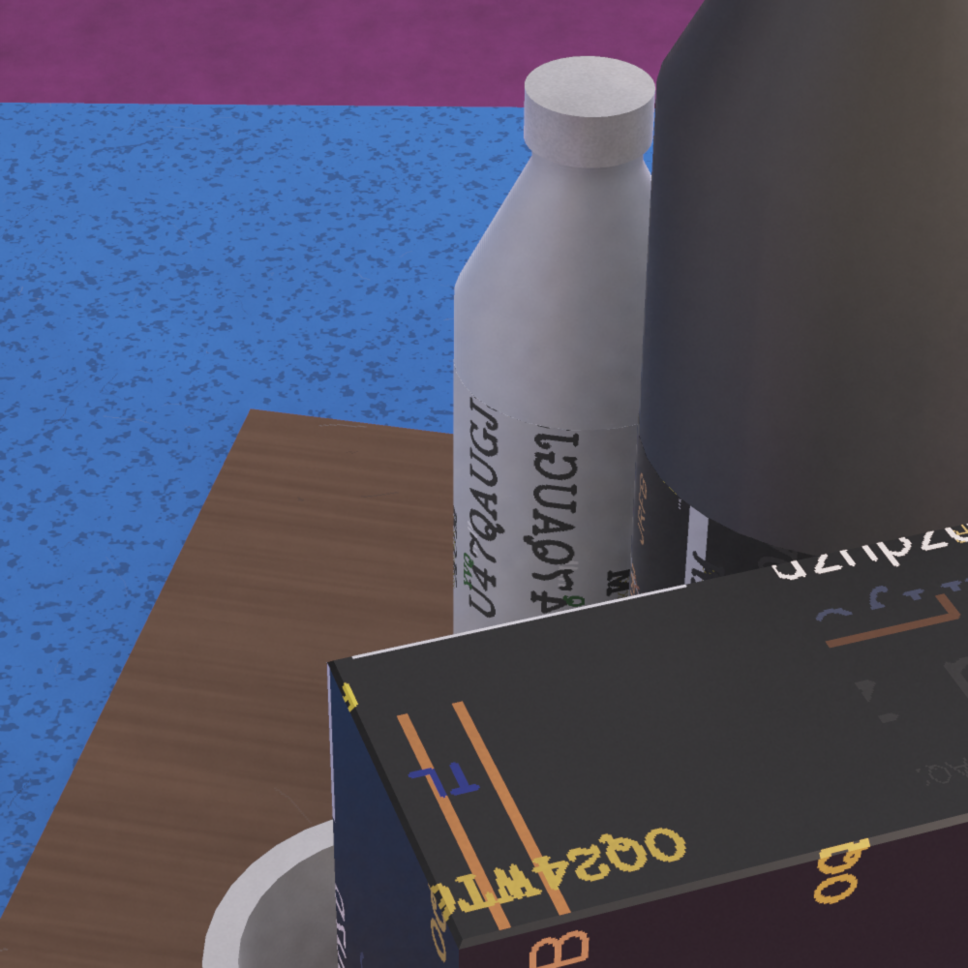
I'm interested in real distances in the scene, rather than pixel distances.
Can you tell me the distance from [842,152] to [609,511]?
0.187 m

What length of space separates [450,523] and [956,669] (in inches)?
15.42

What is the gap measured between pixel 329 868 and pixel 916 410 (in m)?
0.190

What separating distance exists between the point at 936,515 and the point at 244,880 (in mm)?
183

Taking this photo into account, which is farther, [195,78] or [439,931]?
[195,78]

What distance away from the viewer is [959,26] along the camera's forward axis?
1.452 ft

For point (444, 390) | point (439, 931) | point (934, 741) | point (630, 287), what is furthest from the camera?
point (444, 390)

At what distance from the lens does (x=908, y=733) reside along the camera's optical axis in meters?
0.363

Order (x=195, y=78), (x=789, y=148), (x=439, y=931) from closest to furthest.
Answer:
(x=439, y=931)
(x=789, y=148)
(x=195, y=78)

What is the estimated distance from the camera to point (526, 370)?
59.9cm

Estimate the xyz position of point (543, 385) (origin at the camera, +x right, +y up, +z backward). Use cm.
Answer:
(1.4, 2.3, -59.9)

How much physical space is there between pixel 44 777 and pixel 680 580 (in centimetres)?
22.4

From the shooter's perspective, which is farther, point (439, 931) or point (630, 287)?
point (630, 287)

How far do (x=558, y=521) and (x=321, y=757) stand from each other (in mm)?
103

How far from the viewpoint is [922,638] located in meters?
0.380

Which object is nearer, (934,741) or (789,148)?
(934,741)

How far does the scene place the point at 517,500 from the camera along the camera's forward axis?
62.2 centimetres

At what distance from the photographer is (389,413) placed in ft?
2.644

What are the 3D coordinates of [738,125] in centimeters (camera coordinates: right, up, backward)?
(4.5, 6.4, -45.7)

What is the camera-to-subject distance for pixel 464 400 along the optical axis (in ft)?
2.040

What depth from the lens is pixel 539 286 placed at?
59.3cm

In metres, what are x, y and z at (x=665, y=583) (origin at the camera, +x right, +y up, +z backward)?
(0.037, -0.020, -0.525)

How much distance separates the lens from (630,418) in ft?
1.986
